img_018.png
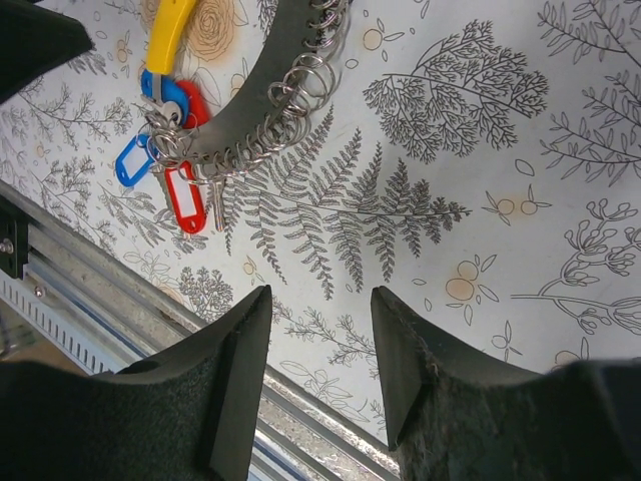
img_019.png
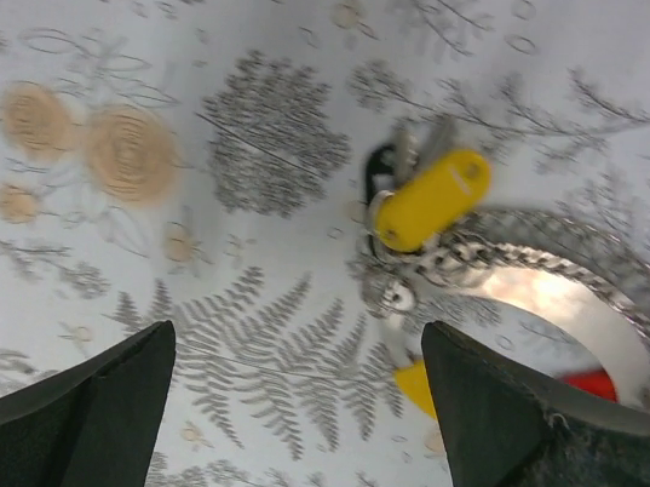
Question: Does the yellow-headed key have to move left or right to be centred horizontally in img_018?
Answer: Right.

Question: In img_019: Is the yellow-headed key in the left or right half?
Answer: Right.

